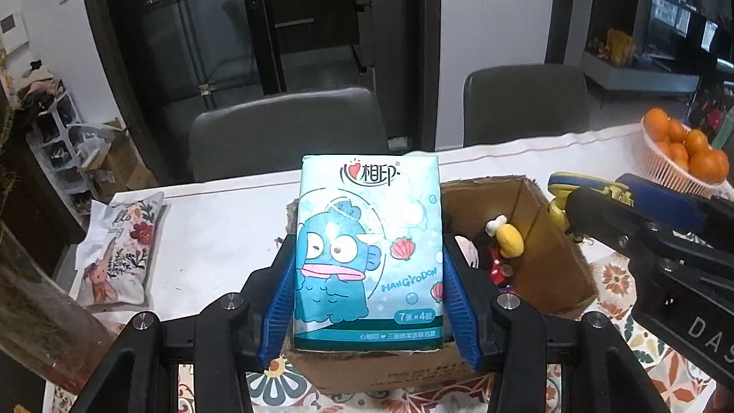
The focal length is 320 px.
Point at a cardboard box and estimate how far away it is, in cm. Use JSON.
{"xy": [552, 274], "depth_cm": 24.2}
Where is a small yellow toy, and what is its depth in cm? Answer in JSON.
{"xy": [499, 228], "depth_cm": 30.2}
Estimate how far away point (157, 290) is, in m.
0.355
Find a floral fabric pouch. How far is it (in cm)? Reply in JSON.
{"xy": [115, 277], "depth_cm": 31.3}
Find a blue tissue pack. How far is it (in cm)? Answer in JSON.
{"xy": [368, 228], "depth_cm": 10.4}
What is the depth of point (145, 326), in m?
0.060
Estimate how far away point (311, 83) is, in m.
2.590
